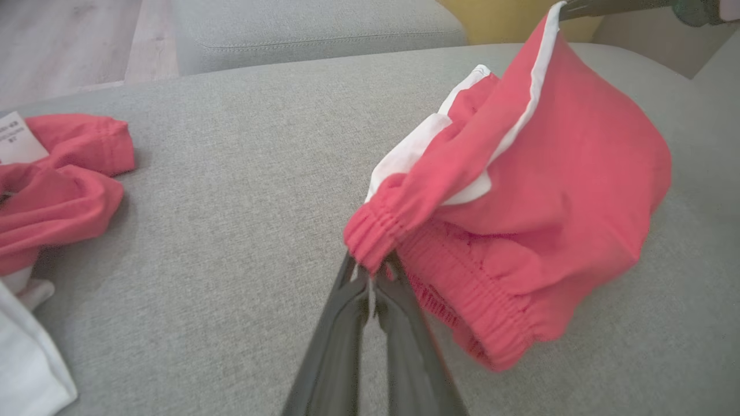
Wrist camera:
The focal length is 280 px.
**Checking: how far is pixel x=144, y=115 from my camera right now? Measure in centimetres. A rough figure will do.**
24

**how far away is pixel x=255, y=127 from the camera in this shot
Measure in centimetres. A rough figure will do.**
24

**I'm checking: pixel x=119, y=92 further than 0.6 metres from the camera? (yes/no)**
no

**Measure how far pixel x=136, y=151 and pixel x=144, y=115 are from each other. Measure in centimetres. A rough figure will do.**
5

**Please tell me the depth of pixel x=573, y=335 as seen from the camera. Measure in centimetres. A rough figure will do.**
16

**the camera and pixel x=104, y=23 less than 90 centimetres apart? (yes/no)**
no

